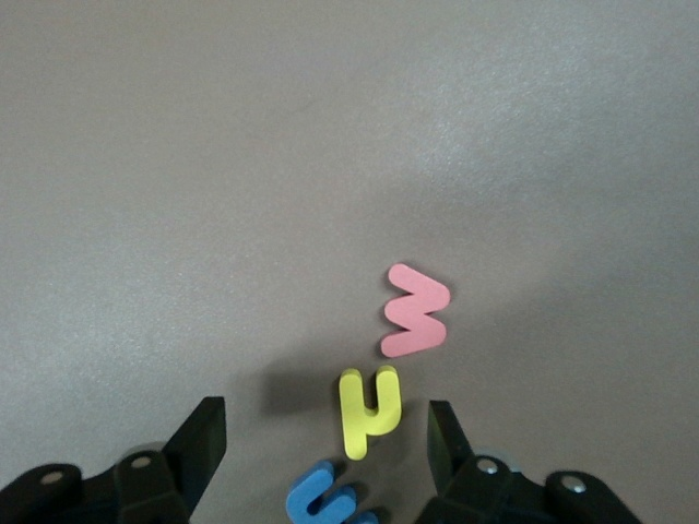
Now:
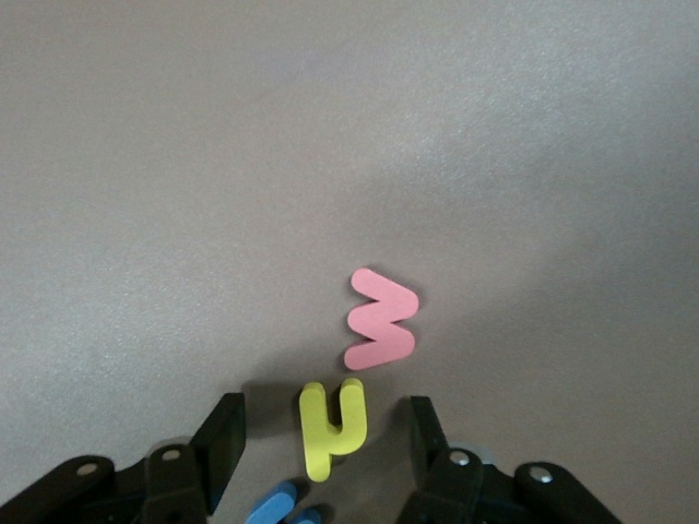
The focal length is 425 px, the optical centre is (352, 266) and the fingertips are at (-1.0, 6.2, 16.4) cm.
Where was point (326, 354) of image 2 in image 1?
[364, 342]
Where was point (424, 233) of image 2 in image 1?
[454, 232]
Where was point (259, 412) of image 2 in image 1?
[295, 397]
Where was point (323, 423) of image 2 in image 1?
[361, 406]
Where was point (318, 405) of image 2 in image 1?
[355, 390]
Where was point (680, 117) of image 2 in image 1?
[692, 128]
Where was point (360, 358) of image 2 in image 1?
[396, 346]
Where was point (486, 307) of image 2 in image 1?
[511, 301]
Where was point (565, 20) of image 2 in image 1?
[585, 38]
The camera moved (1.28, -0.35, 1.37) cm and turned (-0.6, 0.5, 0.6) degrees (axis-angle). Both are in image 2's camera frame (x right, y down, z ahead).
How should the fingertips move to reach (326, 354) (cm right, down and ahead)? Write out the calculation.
Same point in image 1: (364, 342)
Lens distortion: small
With the camera's turn undone = (364, 342) rotated by (0.6, -0.5, -0.6) degrees = (361, 337)
Shift in x = 361 − 326 = 35 px
Pixels from centre = 361 − 352 = 9 px
Depth = (focal length × move right − pixels from centre × move ahead) ÷ shift = (425 × 1.28 − 9 × 1.37) ÷ 35 = (544 − 12.33) ÷ 35 = 531.67 ÷ 35 = 15.2 cm
Right of the camera = (x − centre x) × depth ÷ focal length = (326 − 352) × 15.2 ÷ 425 = -0.9 cm
Down from the camera = (y − centre y) × depth ÷ focal length = (354 − 266) × 15.2 ÷ 425 = 3.1 cm
From the fingertips = (right, down, depth) − fingertips = (-0.9, 3.1, 15.2) − (-1.0, 6.2, 16.4) = (0.1, -3.1, -1.2) cm
If I closed now, would that point be between the fingertips? no
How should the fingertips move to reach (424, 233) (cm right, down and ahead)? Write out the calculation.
Same point in image 1: (454, 232)
Lens distortion: small
With the camera's turn undone = (454, 232) rotated by (0.6, -0.5, -0.6) degrees = (450, 227)
Shift in x = 450 − 424 = 26 px
Pixels from centre = 450 − 352 = 98 px
Depth = (focal length × move right − pixels from centre × move ahead) ÷ shift = (425 × 1.28 − 98 × 1.37) ÷ 26 = (544 − 134.26) ÷ 26 = 409.74 ÷ 26 = 15.8 cm
Right of the camera = (x − centre x) × depth ÷ focal length = (424 − 352) × 15.8 ÷ 425 = 2.7 cm
Down from the camera = (y − centre y) × depth ÷ focal length = (233 − 266) × 15.8 ÷ 425 = -1.2 cm
From the fingertips = (right, down, depth) − fingertips = (2.7, -1.2, 15.8) − (-1.0, 6.2, 16.4) = (3.7, -7.4, -0.6) cm
If I closed now, would that point be between the fingertips? no
